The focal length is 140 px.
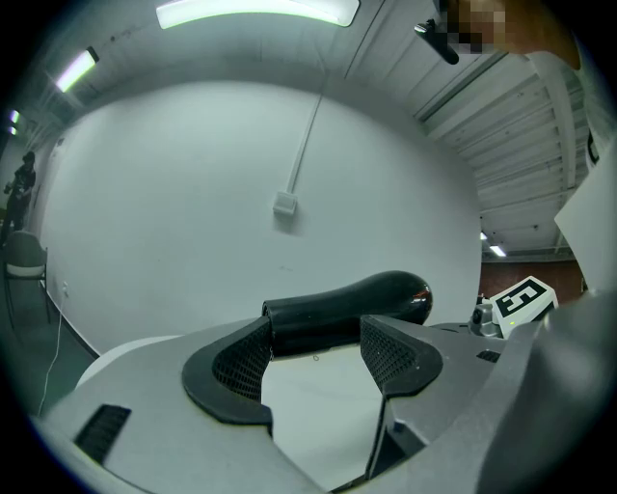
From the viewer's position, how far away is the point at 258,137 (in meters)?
0.591

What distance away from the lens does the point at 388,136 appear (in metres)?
0.771

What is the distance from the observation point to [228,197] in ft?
1.814

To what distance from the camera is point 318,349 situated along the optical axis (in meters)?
0.091

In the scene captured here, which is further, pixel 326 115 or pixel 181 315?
pixel 326 115

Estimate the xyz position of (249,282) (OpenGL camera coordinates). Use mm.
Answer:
(-250, -140, -550)

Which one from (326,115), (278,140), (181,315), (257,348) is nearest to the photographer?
(257,348)

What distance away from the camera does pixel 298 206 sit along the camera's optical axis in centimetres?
61.3

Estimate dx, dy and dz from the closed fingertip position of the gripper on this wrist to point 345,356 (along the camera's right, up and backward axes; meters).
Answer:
(0.129, -0.386, -0.387)

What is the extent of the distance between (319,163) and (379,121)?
649 mm

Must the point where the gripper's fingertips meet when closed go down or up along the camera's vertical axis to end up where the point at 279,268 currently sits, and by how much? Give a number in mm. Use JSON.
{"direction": "down", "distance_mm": 34}

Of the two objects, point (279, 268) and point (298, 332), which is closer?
point (298, 332)

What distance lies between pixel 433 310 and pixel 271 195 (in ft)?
3.925

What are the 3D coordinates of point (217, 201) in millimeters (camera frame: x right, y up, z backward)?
(-399, 196, -541)

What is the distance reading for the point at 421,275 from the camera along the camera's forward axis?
75.0cm

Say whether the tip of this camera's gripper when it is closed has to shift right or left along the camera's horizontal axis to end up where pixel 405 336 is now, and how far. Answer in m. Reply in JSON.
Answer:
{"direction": "right", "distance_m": 0.036}

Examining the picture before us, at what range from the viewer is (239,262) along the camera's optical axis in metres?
0.547

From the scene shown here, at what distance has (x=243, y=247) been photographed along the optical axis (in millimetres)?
555

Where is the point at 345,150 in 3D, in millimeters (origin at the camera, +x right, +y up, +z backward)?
(183, 521, -685)

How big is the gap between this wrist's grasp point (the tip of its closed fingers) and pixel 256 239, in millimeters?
519

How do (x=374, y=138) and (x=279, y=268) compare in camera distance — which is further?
(x=374, y=138)

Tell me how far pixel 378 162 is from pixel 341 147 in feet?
0.764

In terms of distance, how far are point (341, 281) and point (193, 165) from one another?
88.3 centimetres

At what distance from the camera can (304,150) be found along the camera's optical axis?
2.082 ft

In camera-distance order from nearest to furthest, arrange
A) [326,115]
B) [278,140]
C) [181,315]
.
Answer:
[181,315] < [278,140] < [326,115]

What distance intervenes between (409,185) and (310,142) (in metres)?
0.642

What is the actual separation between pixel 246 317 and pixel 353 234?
0.591 m
